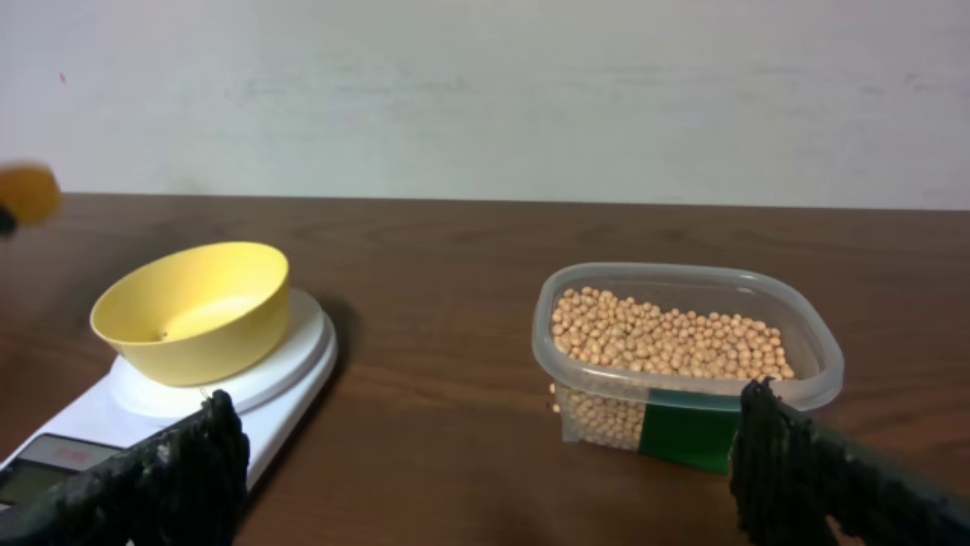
Lateral offset, tool tip to the bowl @ (190, 317) (millimetres)? A rough figure will do. Format: JSON Positive means right.

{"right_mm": -213}

Is the scale @ (129, 407) found on the right side of the jaws from the camera's view? Format: JSON

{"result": false}

By how much should the gripper move forward to bring its tips level with the scale @ (129, 407) (millimetres)? A rough figure will do. Format: JSON

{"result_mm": 173}

Advance the TCP 300 mm along its approach direction: would it remain short of the bowl @ (190, 317)? Format: JSON

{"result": false}

